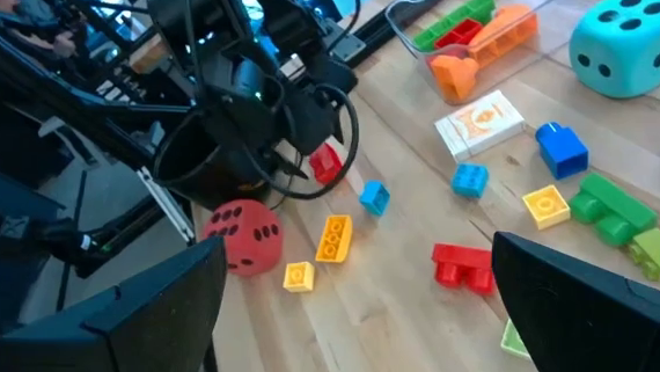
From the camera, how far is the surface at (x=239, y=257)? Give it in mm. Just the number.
495
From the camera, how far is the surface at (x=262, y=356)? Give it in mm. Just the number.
458
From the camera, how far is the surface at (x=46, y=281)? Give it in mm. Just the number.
2716
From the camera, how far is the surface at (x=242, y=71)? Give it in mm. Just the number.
341
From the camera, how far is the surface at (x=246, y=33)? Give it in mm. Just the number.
347
